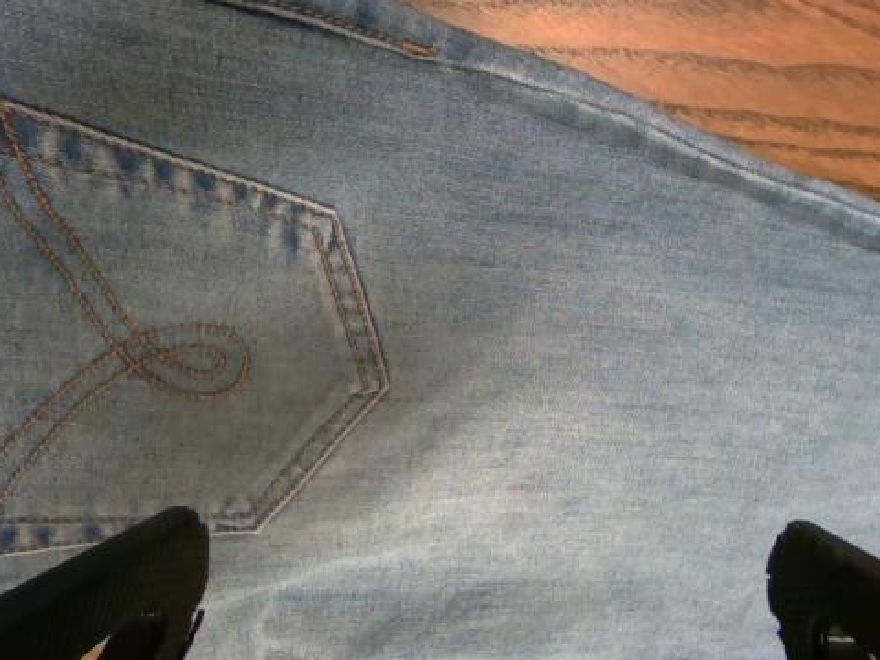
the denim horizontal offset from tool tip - 4.4 centimetres to the left.
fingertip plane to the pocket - 9.2 centimetres.
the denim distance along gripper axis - 10.8 centimetres.
